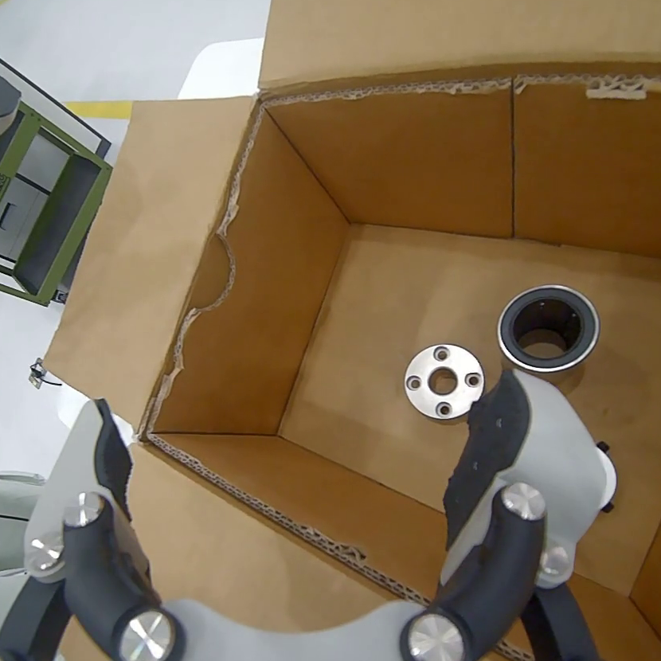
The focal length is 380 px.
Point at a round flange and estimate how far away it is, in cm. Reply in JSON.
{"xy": [443, 382], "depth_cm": 29.6}
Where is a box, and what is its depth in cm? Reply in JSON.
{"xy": [453, 146], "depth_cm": 21.1}
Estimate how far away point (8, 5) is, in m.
2.524
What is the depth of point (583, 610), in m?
0.191
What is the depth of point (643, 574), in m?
0.221
